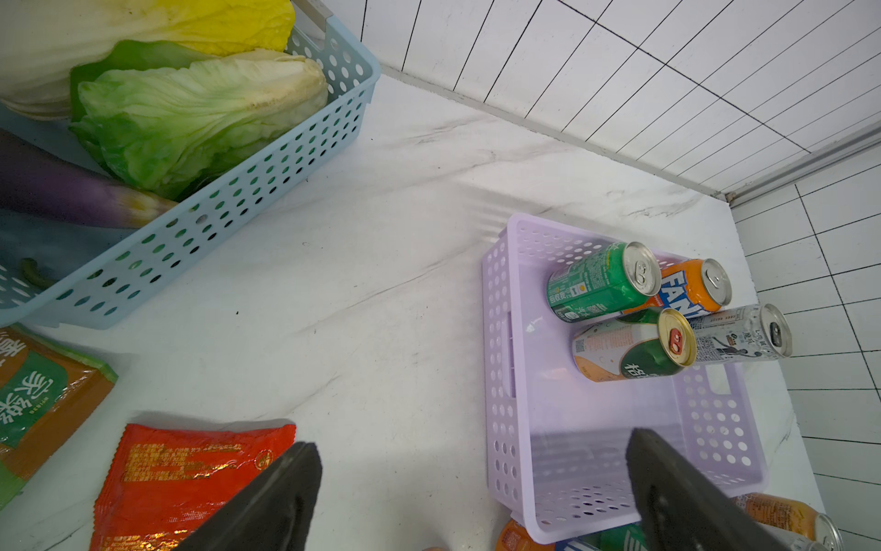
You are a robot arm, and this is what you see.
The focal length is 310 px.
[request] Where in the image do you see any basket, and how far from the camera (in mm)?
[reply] (498, 381), 292 mm
